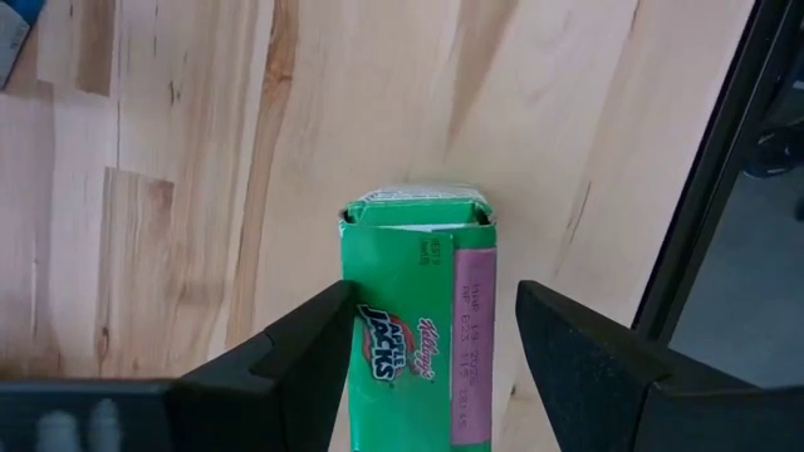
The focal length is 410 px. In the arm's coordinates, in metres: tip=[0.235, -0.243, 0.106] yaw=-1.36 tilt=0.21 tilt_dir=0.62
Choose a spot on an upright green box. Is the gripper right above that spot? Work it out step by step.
Upright green box: pixel (415, 276)
Spot straight below the gripper: (442, 300)
Gap right in the picture ≈ -0.006 m
Gap up in the picture ≈ 0.009 m
Picture right, in the arm's axes = (cos(yaw), sin(yaw)) = (cos(-1.36), sin(-1.36)) = (0.209, -0.978)
Picture up, in the arm's axes = (-sin(yaw), cos(yaw)) = (0.978, 0.209)
Move = gap right × picture right + gap up × picture up = -0.006 × (0.209, -0.978) + 0.009 × (0.978, 0.209) = (0.008, 0.008) m
New position = tip + move = (0.235, -0.243) + (0.008, 0.008) = (0.243, -0.235) m
Distance to move = √(0.008² + 0.008²) = 0.011 m
Lined up (within 0.02 m)? 0.011 < 0.02, so yes
